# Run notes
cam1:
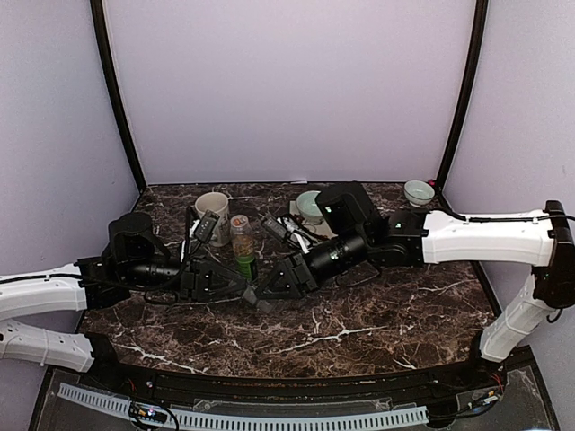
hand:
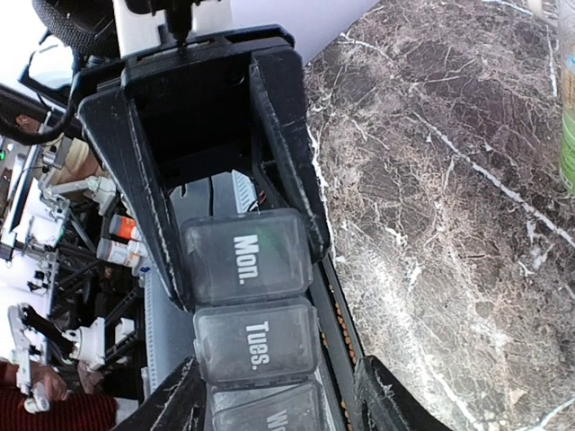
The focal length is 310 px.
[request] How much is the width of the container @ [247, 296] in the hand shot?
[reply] 1.1 inches
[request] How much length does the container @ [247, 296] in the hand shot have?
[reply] 1.5 inches
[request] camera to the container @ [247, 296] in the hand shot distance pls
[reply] 3.7 inches
